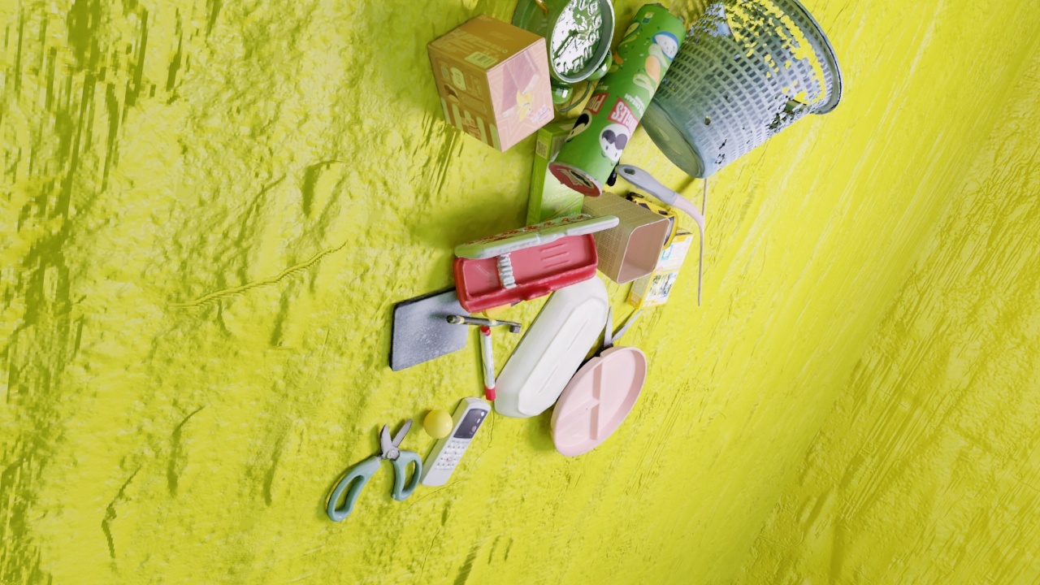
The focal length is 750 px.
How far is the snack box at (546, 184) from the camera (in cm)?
96.9
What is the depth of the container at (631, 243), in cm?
104.1
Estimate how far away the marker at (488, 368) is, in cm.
107.1
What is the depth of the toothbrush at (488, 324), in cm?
100.2
